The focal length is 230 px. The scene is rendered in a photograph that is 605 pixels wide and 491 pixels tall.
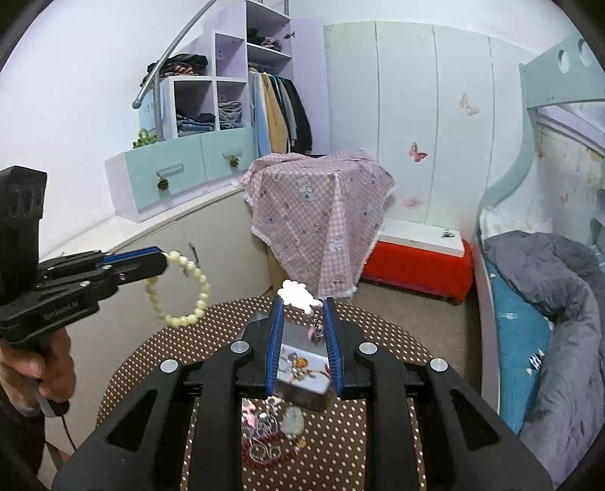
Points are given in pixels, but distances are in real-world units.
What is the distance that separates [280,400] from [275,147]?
1.244m

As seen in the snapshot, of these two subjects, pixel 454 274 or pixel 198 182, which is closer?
pixel 198 182

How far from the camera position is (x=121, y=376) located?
272 mm

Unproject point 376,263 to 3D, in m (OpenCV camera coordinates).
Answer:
(0.473, 0.106, 1.422)

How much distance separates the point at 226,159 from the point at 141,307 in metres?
0.782

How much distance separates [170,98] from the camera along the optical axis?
713 millimetres

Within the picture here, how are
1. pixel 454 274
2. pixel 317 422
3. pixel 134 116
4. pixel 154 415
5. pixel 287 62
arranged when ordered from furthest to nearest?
pixel 287 62 > pixel 454 274 > pixel 134 116 > pixel 317 422 > pixel 154 415

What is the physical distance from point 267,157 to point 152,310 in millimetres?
920

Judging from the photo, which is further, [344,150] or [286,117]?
[344,150]

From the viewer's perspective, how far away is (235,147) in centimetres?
109.1

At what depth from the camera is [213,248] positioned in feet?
3.301

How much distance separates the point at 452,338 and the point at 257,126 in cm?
161.8

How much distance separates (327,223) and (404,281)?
734mm

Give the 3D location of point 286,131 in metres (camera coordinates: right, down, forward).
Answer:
(-0.087, -0.675, 1.261)

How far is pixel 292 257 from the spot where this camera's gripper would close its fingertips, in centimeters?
106.1

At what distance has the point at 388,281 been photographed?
4.726ft

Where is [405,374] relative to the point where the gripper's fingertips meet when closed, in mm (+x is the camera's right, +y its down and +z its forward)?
(33, 5, -67)

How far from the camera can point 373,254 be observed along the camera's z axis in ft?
4.621

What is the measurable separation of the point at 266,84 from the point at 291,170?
592 millimetres

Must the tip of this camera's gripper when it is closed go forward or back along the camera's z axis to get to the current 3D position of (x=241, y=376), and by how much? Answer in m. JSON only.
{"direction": "back", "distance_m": 0.065}

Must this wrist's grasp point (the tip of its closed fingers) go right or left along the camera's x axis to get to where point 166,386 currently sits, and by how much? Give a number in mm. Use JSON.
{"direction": "left", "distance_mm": 40}

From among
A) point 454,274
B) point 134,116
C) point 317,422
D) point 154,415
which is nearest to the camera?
point 154,415

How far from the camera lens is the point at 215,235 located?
1.001 metres

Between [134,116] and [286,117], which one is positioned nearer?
[134,116]

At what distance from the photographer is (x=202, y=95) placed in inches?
36.08

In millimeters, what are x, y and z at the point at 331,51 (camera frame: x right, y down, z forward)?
(212, -1353, 1195)

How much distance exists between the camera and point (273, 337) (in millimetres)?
85
